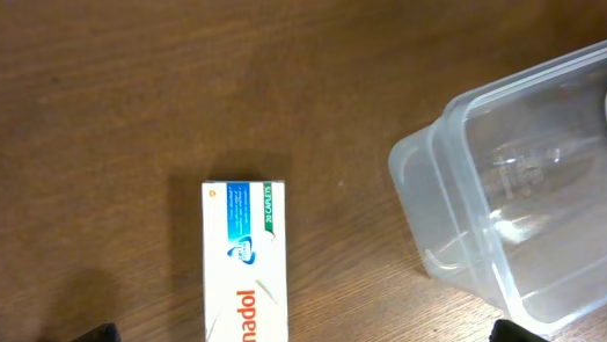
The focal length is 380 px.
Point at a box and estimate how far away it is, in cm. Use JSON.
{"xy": [245, 277], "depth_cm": 23.1}
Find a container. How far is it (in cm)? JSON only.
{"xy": [541, 209], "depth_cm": 31.1}
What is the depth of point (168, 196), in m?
0.25
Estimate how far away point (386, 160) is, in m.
0.28
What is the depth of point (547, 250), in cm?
31.2
